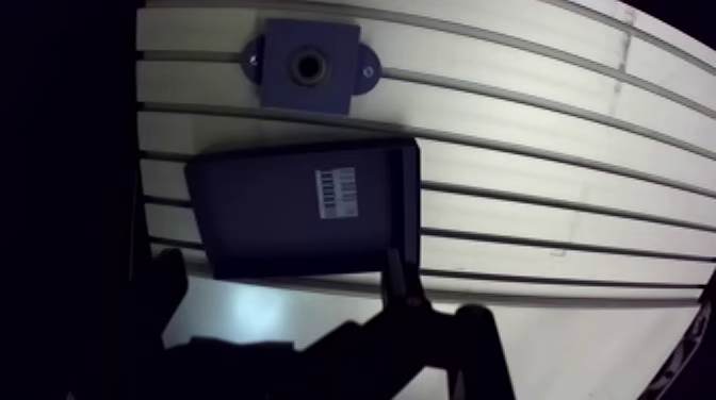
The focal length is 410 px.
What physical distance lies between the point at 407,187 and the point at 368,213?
53mm

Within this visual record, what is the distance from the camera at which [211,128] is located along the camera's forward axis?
1.176ft

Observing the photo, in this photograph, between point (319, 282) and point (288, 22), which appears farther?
point (319, 282)

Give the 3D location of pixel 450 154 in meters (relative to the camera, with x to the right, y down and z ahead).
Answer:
(0.090, -0.052, 0.372)

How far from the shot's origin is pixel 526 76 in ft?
1.10

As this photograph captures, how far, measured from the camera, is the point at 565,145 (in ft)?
1.20

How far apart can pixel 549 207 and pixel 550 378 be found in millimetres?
285

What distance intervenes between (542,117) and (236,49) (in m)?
0.29

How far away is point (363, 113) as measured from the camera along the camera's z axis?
354 mm

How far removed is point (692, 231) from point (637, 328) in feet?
0.53

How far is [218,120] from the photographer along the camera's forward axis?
0.36 meters

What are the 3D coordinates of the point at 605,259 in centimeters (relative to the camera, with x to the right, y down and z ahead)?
(30.9, 5.9, 43.0)

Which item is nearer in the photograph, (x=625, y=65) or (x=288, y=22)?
(x=288, y=22)

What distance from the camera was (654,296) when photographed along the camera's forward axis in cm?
46.3

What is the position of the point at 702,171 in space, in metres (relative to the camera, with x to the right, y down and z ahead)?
(0.440, -0.050, 0.374)

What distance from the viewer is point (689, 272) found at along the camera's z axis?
44.7cm

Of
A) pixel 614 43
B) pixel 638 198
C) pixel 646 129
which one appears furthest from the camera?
pixel 638 198

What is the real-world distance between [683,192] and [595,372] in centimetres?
30.4

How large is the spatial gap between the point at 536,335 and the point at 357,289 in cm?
24.5

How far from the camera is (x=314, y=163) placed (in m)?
0.37

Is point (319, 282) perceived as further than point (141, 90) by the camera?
Yes

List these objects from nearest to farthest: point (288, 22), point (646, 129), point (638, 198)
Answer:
point (288, 22) → point (646, 129) → point (638, 198)

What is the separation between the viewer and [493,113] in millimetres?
353
